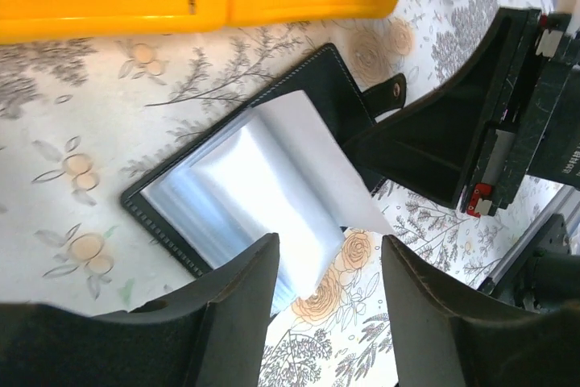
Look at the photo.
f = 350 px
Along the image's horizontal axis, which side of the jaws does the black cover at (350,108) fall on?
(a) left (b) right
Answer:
b
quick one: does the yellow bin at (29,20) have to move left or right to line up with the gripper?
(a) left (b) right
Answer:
b
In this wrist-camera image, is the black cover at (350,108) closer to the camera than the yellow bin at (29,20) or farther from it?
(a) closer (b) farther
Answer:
b
